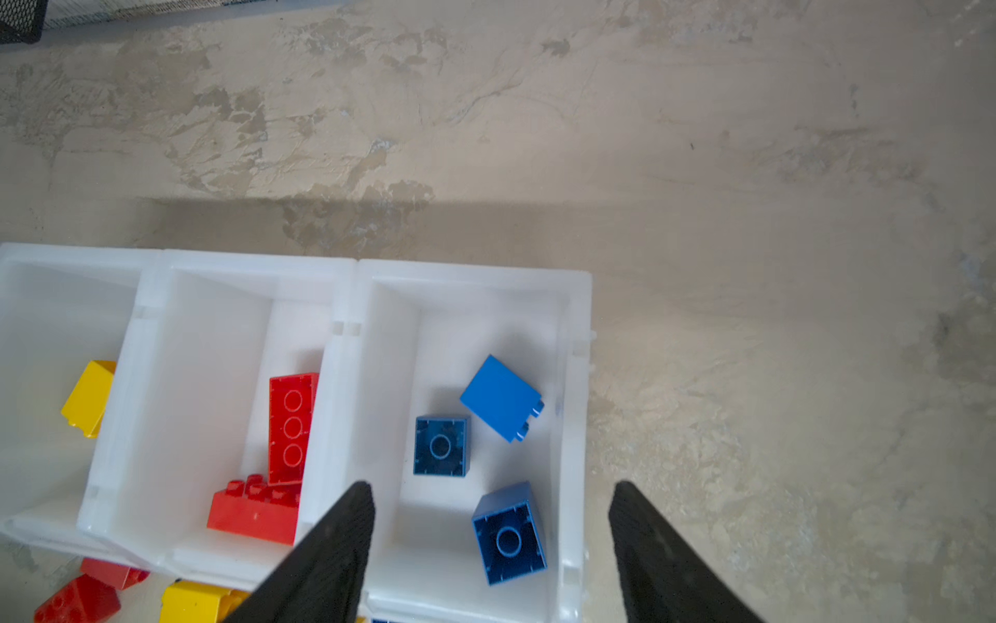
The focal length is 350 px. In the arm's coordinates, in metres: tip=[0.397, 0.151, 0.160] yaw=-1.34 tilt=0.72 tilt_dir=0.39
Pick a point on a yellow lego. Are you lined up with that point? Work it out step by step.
Yellow lego: pixel (84, 405)
Going straight down, the gripper lands at: (522, 448)
Offset right in the picture ≈ -0.303 m
Offset up in the picture ≈ 0.022 m
Picture right, in the arm's axes = (cos(yaw), sin(yaw)) = (cos(-1.34), sin(-1.34)) = (0.229, -0.973)
Picture up, in the arm's axes = (-sin(yaw), cos(yaw)) = (0.973, 0.229)
Move = offset right × picture right + offset up × picture up = -0.303 × (0.229, -0.973) + 0.022 × (0.973, 0.229) = (-0.048, 0.300) m
Target = tip + move = (0.397, 0.151) + (-0.048, 0.300) = (0.349, 0.451) m
Distance to move = √((-0.048)² + 0.300²) = 0.304 m
Lined up (within 0.02 m)? 0.304 ≥ 0.02, so no
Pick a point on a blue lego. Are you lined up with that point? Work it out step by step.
Blue lego: pixel (499, 396)
Going straight down, the gripper lands at: (522, 448)
Offset right in the picture ≈ -0.010 m
Offset up in the picture ≈ 0.030 m
Picture right, in the arm's axes = (cos(yaw), sin(yaw)) = (cos(-1.34), sin(-1.34)) = (0.229, -0.973)
Picture up, in the arm's axes = (-sin(yaw), cos(yaw)) = (0.973, 0.229)
Move = offset right × picture right + offset up × picture up = -0.010 × (0.229, -0.973) + 0.030 × (0.973, 0.229) = (0.027, 0.017) m
Target = tip + move = (0.397, 0.151) + (0.027, 0.017) = (0.424, 0.168) m
Distance to move = √(0.027² + 0.017²) = 0.032 m
Lined up (within 0.02 m)? 0.032 ≥ 0.02, so no
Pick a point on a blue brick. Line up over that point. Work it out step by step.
Blue brick: pixel (441, 433)
Going straight down, the gripper lands at: (522, 448)
Offset right in the picture ≈ -0.049 m
Offset up in the picture ≈ 0.009 m
Picture right, in the arm's axes = (cos(yaw), sin(yaw)) = (cos(-1.34), sin(-1.34)) = (0.229, -0.973)
Picture up, in the arm's axes = (-sin(yaw), cos(yaw)) = (0.973, 0.229)
Move = offset right × picture right + offset up × picture up = -0.049 × (0.229, -0.973) + 0.009 × (0.973, 0.229) = (-0.002, 0.050) m
Target = tip + move = (0.397, 0.151) + (-0.002, 0.050) = (0.395, 0.201) m
Distance to move = √((-0.002)² + 0.050²) = 0.050 m
Lined up to begin with (within 0.02 m)? 0.050 ≥ 0.02, so no
